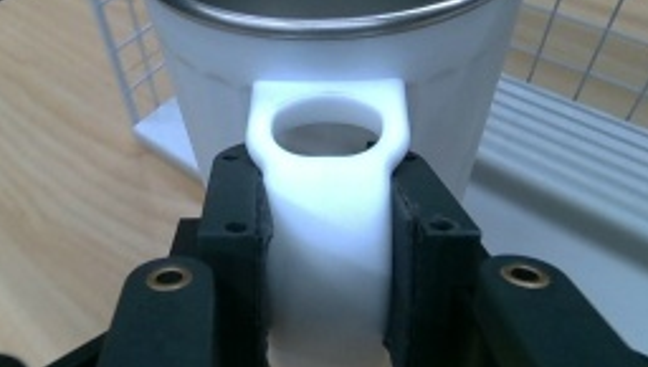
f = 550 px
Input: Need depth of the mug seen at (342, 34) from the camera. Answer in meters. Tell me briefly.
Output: From the viewpoint of this photo, the mug seen at (342, 34) is 0.086 m away.
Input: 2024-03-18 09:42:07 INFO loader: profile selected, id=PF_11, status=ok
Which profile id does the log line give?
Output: PF_11
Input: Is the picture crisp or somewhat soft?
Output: Somewhat soft and low resolution
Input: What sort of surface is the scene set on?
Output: It is set on a light brown, wood-look surface.
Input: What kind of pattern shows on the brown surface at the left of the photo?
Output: Light wood grain
